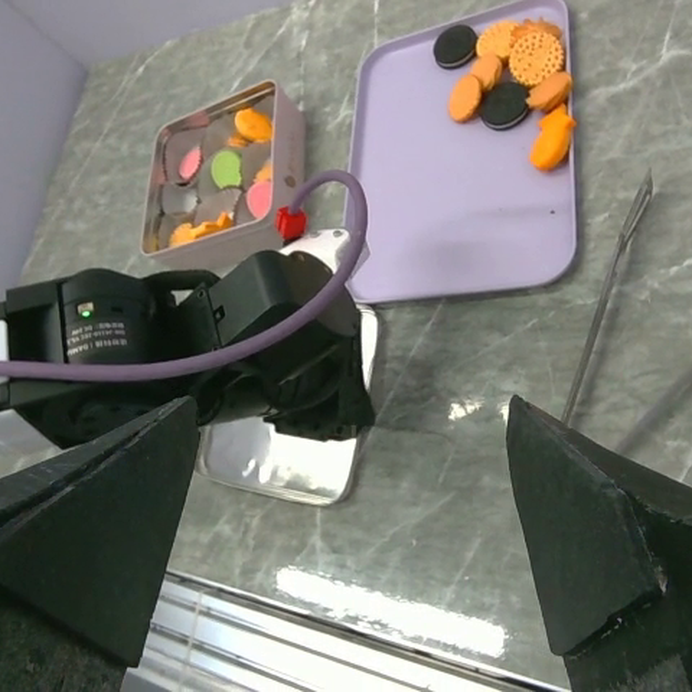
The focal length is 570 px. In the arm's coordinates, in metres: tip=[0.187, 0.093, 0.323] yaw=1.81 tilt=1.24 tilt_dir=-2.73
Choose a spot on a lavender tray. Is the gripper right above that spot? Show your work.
Lavender tray: pixel (467, 219)
Where the gripper would land: (561, 491)
Gap right in the image ≈ -0.058 m
Gap up in the image ≈ 0.244 m
Image right, in the arm's axes = (cos(yaw), sin(yaw)) = (cos(1.81), sin(1.81)) = (-0.237, 0.972)
Image up, in the arm's axes = (-sin(yaw), cos(yaw)) = (-0.972, -0.237)
Move = gap right × image right + gap up × image up = -0.058 × (-0.237, 0.972) + 0.244 × (-0.972, -0.237) = (-0.223, -0.114) m
New position = tip + move = (0.187, 0.093) + (-0.223, -0.114) = (-0.036, -0.021) m
Length of the move = √((-0.223)² + (-0.114)²) = 0.250 m
Lined up (within 0.02 m)? 0.250 ≥ 0.02, so no
